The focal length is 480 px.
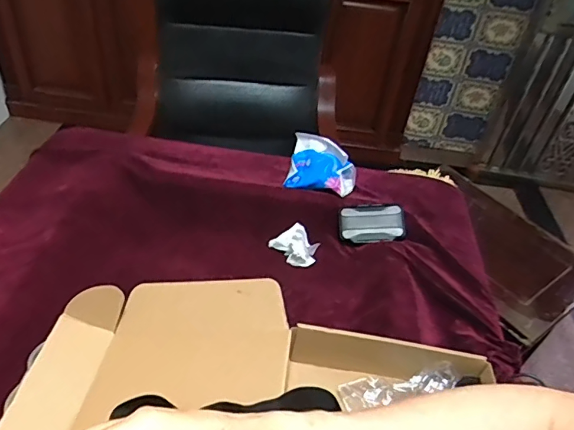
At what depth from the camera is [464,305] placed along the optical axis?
827 mm

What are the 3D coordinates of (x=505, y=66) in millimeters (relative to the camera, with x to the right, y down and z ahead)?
(1098, -746, 2396)

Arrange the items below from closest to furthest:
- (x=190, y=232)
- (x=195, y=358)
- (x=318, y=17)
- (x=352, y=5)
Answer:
(x=195, y=358), (x=190, y=232), (x=318, y=17), (x=352, y=5)

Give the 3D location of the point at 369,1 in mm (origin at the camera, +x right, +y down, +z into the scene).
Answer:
(358, -928, 2076)

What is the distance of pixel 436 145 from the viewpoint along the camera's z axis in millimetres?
2720

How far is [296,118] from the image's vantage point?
5.004 feet

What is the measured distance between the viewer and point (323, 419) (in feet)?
1.015

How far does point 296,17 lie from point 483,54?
1.464m

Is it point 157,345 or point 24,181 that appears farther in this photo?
point 24,181

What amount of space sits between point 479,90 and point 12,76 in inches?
95.02

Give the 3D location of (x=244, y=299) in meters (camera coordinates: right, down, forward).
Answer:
(-0.060, 0.119, 0.674)

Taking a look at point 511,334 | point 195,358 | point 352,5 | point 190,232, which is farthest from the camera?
point 352,5

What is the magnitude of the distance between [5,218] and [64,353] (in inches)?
14.02

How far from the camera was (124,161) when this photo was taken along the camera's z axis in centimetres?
99.6

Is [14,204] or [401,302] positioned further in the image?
[14,204]

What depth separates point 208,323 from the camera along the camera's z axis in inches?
26.75

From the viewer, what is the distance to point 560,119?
7.936ft

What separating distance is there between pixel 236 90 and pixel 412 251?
34.34 inches

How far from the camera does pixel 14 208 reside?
35.55 inches

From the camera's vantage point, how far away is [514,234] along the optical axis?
1.482 metres

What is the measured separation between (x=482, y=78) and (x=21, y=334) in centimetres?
245.7

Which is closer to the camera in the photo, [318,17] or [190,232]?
[190,232]

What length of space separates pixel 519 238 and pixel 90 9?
1.954 m
